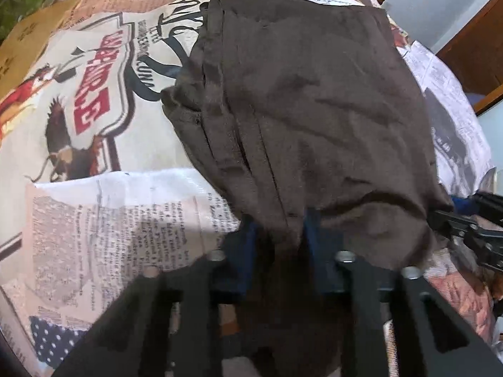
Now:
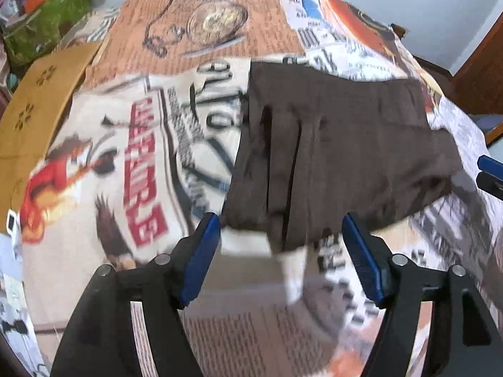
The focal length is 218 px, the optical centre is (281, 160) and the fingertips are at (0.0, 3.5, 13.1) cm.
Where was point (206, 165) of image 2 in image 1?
[161, 57]
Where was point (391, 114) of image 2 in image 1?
[354, 31]
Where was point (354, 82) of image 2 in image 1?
[317, 3]
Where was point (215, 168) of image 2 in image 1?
[169, 59]
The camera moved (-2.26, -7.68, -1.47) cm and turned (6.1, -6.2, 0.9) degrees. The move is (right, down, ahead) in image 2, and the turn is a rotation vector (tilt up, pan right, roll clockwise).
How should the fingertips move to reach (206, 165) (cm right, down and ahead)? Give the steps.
In image 1: (161, 57)
Lens distortion: too large to triangulate
Depth by eye ≈ 18.6 cm
Right of the camera ≈ -6.6 cm
Down from the camera ≈ 0.5 cm
From the fingertips = (right, down, depth) - fingertips = (-6.6, 0.5, 18.6) - (0.0, 3.5, 13.1) = (-6.6, -3.0, 5.5) cm
Is that point where the fingertips would close? no
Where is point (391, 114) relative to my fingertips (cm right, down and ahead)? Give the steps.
In image 1: (354, 31)
Lens distortion: too large to triangulate
Depth by eye ≈ 23.5 cm
Right of the camera ≈ 13.4 cm
Down from the camera ≈ -5.6 cm
From the fingertips = (right, down, depth) - fingertips = (13.4, -5.6, 23.5) - (0.0, 3.5, 13.1) = (13.4, -9.1, 10.4) cm
Is that point where the fingertips would close? no
